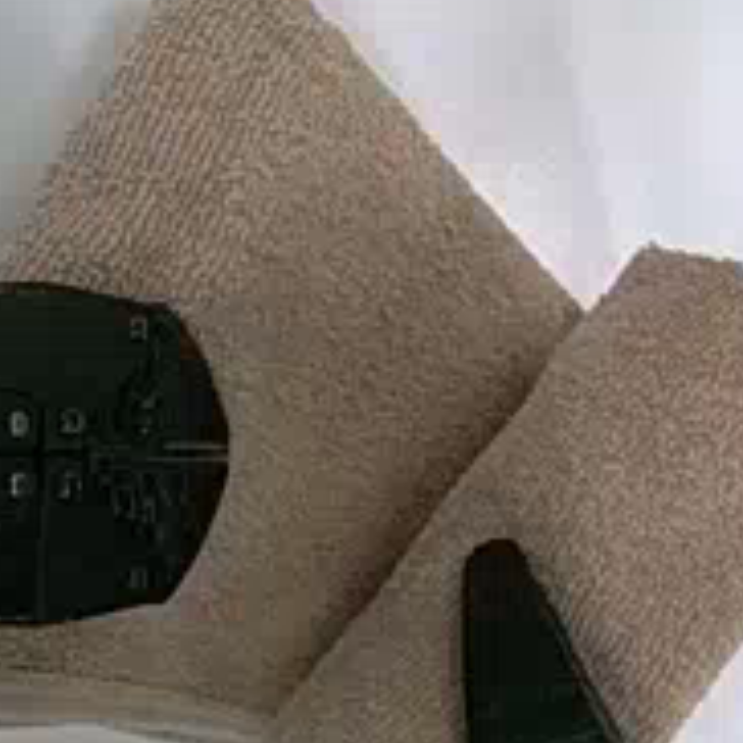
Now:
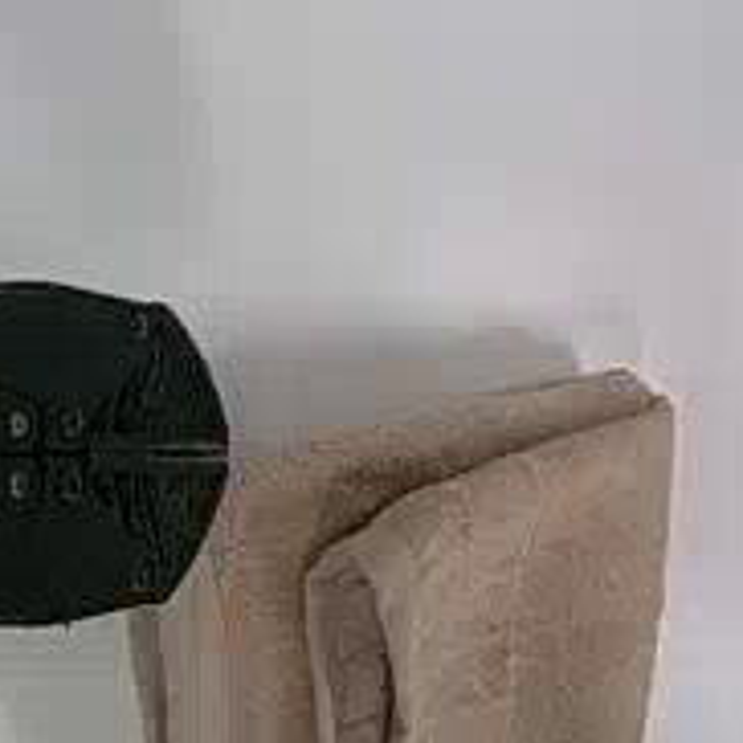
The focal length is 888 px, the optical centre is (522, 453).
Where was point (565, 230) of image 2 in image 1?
out of view
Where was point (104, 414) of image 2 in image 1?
on the gripper
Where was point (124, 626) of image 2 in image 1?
out of view
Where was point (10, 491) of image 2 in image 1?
on the gripper
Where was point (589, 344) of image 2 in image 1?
out of view
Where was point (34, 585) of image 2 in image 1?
on the gripper
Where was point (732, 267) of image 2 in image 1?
out of view
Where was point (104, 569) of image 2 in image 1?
on the gripper
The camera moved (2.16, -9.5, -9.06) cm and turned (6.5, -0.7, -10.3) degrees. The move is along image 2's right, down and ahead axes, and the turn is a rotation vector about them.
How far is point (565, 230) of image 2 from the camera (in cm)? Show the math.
Same point in image 1: out of view, so can't triangulate
Depth ≈ 33.3 cm
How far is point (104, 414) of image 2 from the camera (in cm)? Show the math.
Same point in image 1: it moves with the camera, so can't triangulate
Depth ≈ 15.2 cm
